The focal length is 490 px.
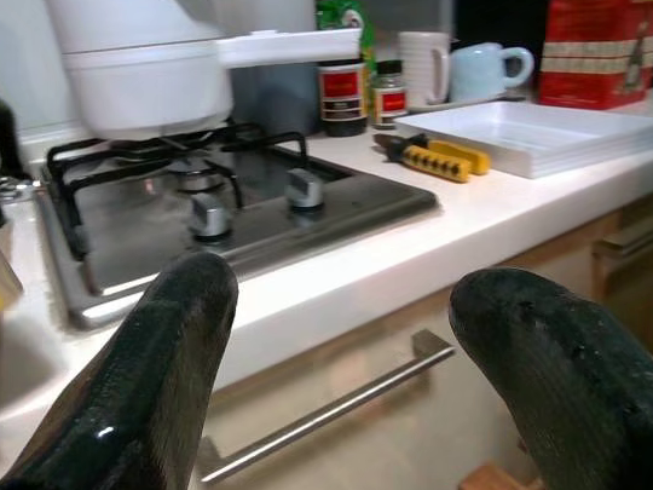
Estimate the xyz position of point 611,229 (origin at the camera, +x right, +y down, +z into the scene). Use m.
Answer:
(0.283, -0.015, 0.493)

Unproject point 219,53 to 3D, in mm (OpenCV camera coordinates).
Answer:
(-121, -216, 551)

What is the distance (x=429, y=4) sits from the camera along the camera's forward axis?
88.1 centimetres

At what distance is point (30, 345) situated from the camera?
255mm

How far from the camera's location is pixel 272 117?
680 mm

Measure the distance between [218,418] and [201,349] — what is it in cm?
22.6

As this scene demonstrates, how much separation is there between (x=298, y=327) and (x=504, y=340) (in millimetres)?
211

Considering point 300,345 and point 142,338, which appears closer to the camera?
point 142,338

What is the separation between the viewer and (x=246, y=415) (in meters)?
0.298

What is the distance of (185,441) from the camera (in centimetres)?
7.3

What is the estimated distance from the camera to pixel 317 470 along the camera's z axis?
1.168 ft

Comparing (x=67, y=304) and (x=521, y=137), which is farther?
(x=521, y=137)

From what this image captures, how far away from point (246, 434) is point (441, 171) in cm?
29.9

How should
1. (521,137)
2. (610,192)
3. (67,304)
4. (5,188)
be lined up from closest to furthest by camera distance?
(67,304)
(610,192)
(5,188)
(521,137)

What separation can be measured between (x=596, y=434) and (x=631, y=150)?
52.0 cm

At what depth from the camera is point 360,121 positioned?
683 mm

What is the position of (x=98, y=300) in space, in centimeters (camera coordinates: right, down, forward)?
(-13.0, 3.2, 27.5)

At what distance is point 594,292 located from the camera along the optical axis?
1.700 feet

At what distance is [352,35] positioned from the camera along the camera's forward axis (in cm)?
56.7

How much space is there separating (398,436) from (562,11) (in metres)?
0.640

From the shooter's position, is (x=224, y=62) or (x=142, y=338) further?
(x=224, y=62)

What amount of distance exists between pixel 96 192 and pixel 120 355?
1.482 feet

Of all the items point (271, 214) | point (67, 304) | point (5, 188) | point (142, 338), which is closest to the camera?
point (142, 338)
